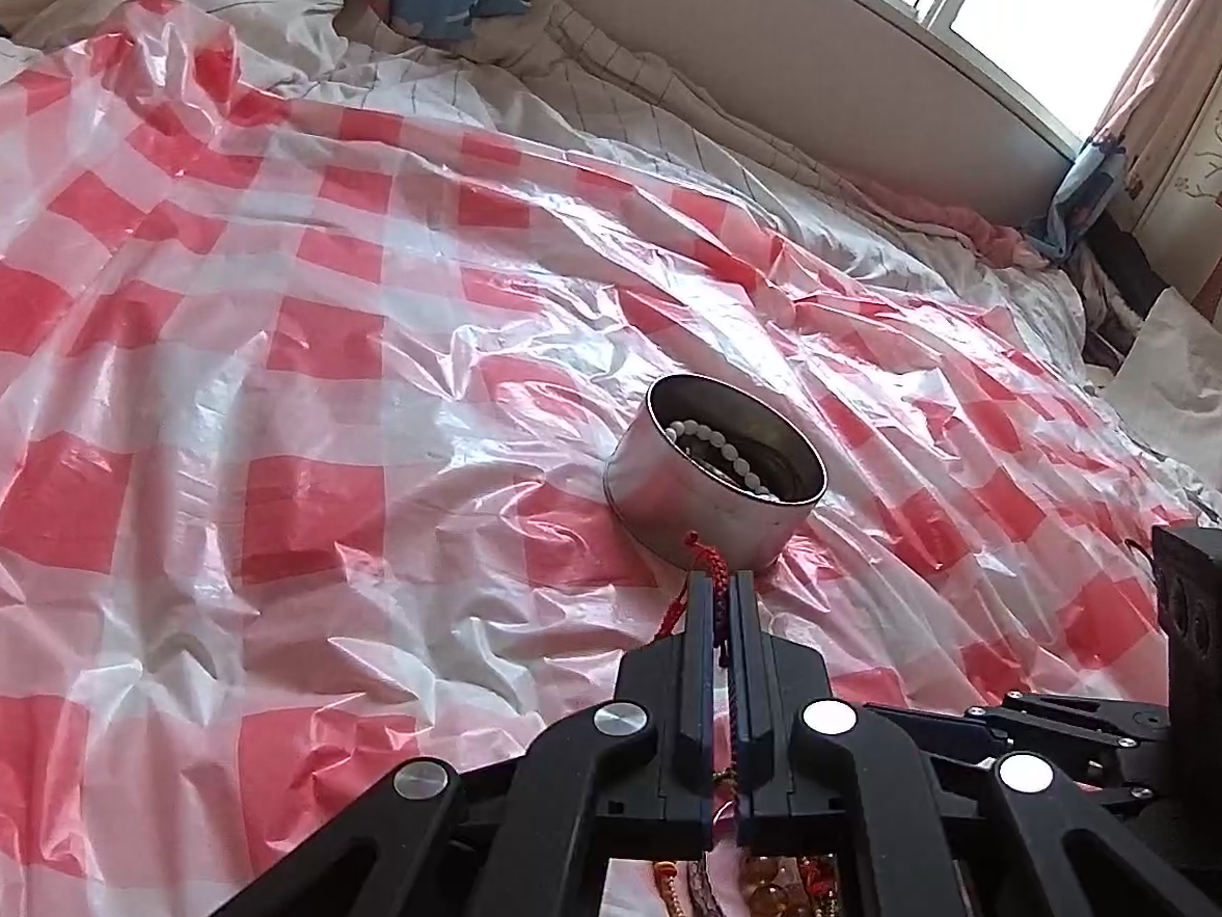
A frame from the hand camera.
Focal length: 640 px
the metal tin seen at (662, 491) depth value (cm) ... 27.6
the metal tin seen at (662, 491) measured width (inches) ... 3.5
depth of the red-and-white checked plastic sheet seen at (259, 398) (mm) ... 219
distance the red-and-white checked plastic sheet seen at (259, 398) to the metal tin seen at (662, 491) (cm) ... 18.1
